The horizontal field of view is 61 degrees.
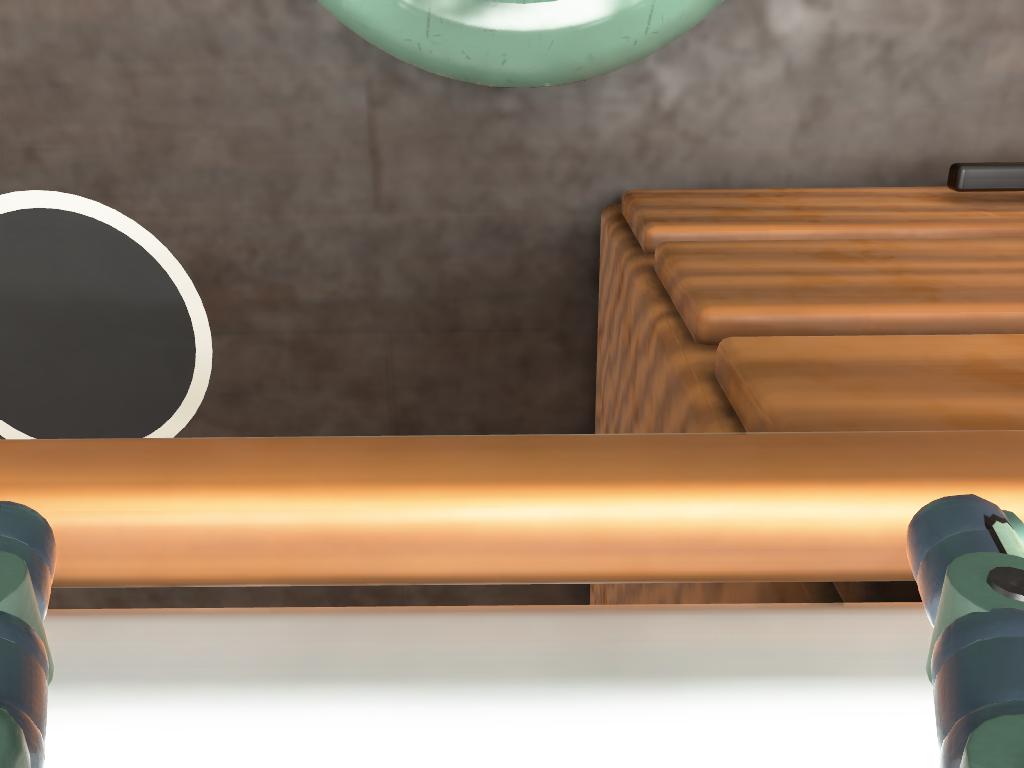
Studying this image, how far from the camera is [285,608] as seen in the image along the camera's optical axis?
0.705ft

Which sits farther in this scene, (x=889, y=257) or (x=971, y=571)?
(x=889, y=257)

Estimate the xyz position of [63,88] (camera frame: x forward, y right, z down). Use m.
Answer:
(0.849, -0.440, -0.290)

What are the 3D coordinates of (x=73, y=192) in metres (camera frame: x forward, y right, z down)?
(0.888, -0.450, -0.197)

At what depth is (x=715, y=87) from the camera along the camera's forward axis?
848 millimetres

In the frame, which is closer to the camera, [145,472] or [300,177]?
[145,472]

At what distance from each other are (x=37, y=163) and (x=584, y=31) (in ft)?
1.898

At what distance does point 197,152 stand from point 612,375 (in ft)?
1.555

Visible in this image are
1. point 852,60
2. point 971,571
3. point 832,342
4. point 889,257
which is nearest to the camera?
point 971,571

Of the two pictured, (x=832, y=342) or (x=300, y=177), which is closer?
(x=832, y=342)

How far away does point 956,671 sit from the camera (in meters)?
0.067

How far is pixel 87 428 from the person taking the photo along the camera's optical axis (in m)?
0.992

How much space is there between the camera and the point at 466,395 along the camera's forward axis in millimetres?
976

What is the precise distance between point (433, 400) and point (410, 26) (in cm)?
42.8

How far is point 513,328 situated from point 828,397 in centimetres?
59.3

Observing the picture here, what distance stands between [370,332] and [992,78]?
2.219 ft

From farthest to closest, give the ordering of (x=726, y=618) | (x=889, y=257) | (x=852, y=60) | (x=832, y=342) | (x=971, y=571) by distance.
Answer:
1. (x=852, y=60)
2. (x=889, y=257)
3. (x=832, y=342)
4. (x=726, y=618)
5. (x=971, y=571)

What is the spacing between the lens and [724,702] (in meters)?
0.184

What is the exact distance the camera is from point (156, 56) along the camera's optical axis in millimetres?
838

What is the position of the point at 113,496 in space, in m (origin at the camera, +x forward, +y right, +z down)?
(0.216, -0.100, 0.028)

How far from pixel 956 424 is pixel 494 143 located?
0.616 metres

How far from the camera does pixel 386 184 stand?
0.885 m

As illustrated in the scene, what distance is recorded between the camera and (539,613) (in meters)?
0.210
